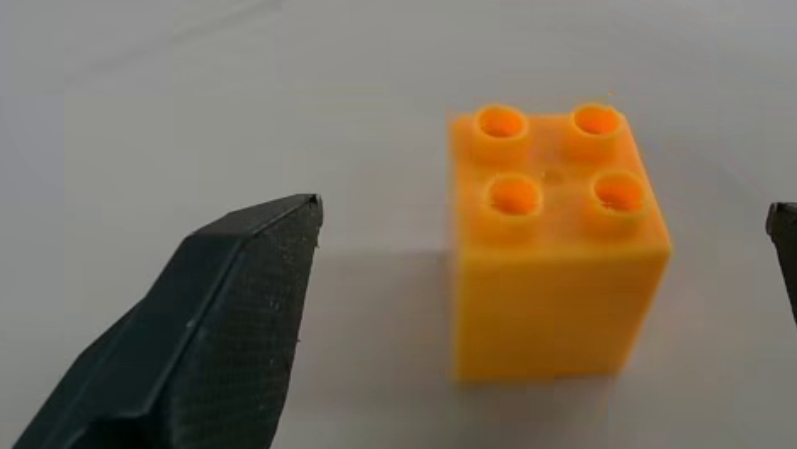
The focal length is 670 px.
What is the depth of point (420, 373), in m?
0.119
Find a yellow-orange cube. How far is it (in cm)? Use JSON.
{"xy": [554, 244], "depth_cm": 10.3}
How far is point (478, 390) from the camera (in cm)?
12.0
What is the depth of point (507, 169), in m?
0.115
